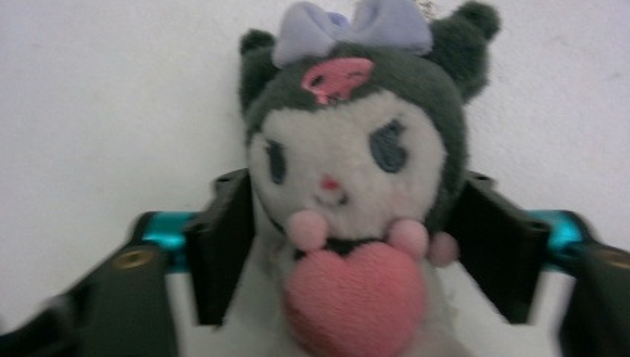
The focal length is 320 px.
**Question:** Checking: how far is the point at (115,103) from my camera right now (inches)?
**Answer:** About 5.5 in.

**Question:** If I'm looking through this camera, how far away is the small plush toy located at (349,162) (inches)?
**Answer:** Roughly 2.8 in from the viewpoint.

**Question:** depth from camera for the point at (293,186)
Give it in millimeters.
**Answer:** 79 mm from the camera.

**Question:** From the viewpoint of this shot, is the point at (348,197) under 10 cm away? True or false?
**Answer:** true

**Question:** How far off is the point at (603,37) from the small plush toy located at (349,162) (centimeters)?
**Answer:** Approximately 14.4 cm.

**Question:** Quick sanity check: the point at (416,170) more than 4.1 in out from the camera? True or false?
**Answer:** false

